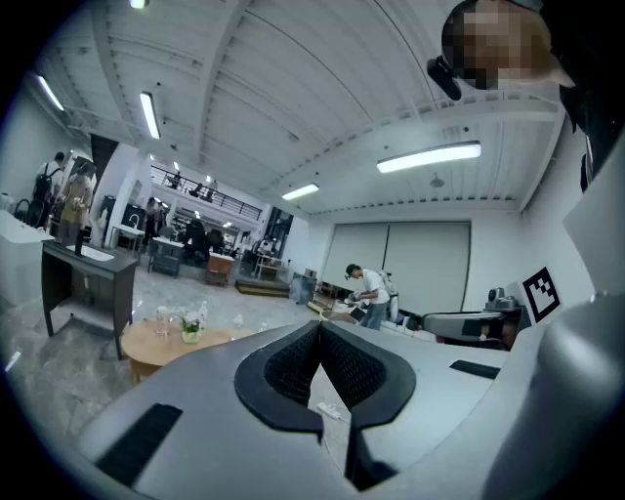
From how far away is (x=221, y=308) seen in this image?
219.7 centimetres

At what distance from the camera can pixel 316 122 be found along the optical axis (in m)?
1.56

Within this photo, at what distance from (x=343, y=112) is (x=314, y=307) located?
381.6 centimetres

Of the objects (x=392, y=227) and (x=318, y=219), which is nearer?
(x=392, y=227)

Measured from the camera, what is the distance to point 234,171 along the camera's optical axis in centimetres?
311.2

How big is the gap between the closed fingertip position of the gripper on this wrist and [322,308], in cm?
365.3

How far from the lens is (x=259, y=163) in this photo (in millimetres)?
2705

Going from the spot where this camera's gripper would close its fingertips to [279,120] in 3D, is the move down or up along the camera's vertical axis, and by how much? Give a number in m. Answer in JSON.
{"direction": "up", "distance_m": 1.792}

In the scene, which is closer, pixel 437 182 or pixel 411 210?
pixel 437 182

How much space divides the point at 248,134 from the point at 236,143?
401 mm

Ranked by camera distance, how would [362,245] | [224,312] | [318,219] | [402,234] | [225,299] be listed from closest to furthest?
[224,312] → [225,299] → [402,234] → [362,245] → [318,219]

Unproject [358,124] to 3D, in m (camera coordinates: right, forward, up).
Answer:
(0.516, 1.462, 1.524)

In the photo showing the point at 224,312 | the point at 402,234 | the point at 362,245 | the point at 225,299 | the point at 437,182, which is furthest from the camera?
the point at 362,245

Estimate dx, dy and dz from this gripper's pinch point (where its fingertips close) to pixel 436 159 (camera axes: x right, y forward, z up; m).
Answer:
(1.272, 1.078, 1.012)

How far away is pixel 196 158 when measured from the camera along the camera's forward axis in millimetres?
2448

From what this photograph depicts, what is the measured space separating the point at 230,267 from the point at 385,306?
3.49 metres

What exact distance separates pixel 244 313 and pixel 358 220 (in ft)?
11.02

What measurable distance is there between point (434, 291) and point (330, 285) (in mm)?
2564

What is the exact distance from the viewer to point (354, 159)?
2061mm

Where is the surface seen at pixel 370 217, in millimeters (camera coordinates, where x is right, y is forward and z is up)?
(1322, 3471, 772)

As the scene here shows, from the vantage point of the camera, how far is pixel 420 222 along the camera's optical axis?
2812mm

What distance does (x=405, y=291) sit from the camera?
9.024 feet

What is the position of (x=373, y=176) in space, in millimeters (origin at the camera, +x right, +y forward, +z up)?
(989, 2336, 1264)

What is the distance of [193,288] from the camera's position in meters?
2.49

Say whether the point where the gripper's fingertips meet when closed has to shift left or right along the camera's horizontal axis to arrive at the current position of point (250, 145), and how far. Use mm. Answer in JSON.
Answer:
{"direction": "left", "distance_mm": 1186}

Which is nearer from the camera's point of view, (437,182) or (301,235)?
(437,182)

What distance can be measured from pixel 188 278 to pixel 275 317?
94.42 inches
